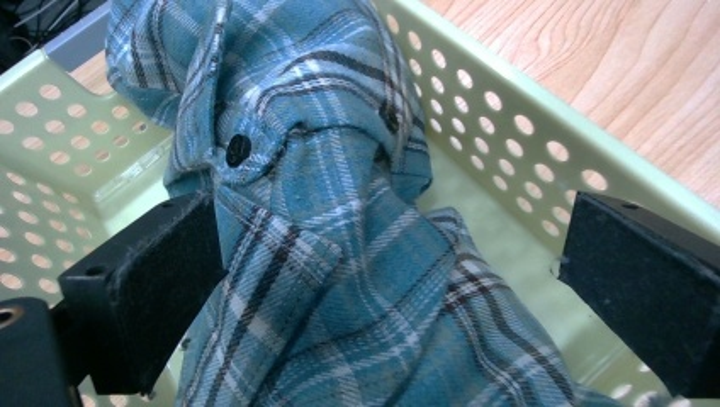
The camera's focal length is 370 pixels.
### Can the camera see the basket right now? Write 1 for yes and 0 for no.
1

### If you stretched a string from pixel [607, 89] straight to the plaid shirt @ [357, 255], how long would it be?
190 millimeters

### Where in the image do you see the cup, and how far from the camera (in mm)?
not found

